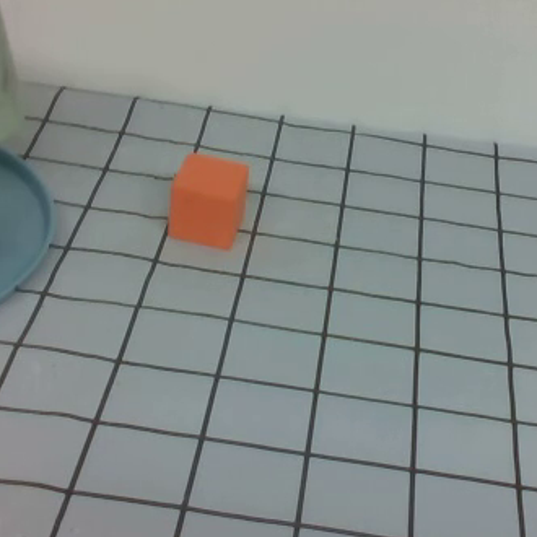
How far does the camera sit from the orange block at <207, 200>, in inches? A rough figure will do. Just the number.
21
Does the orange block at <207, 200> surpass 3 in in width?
no
